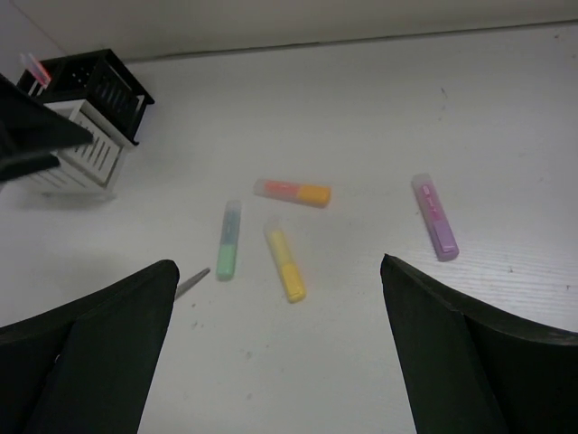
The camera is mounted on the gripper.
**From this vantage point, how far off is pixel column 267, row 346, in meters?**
I'd estimate 0.438 m.

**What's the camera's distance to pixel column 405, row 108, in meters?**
Its depth is about 0.533 m.

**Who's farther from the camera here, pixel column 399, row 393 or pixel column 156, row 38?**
Looks like pixel column 156, row 38.

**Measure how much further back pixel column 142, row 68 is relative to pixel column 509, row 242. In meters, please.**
Pixel column 142, row 68 is 0.362 m farther back.

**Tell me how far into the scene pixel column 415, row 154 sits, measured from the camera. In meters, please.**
Somewhere near 0.495 m.

